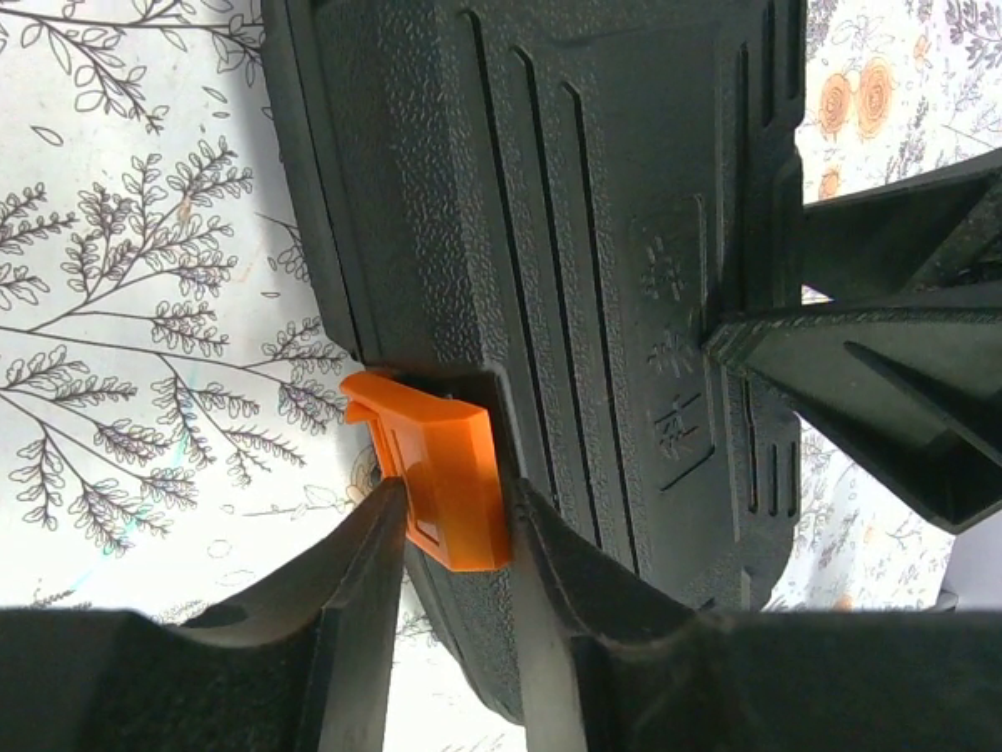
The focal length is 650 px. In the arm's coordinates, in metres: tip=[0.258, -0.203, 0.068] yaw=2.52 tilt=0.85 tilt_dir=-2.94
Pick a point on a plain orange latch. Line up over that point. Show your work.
Plain orange latch: pixel (431, 442)
Where the gripper would land: (337, 426)
Offset right in the image ~ -0.012 m (measured parallel to the ground, though from here the point appears right of the landing spot)
Offset up in the image ~ 0.017 m (measured parallel to the ground, though from here the point appears below the landing spot)
Image right, in the arm's axes = (cos(yaw), sin(yaw)) = (cos(2.52), sin(2.52)) = (-0.813, 0.582)
Image up, in the arm's axes = (-sin(yaw), cos(yaw)) = (-0.582, -0.813)
Move = offset right * image right + offset up * image up = -0.012 * (-0.813, 0.582) + 0.017 * (-0.582, -0.813) = (0.000, -0.021) m
Goal = tip + move = (0.258, -0.203) + (0.000, -0.021) = (0.258, -0.224) m
Distance to move = sqrt(0.000**2 + (-0.021)**2) = 0.021 m
Lined up before the move (within 0.02 m)? 0.021 >= 0.02, so no
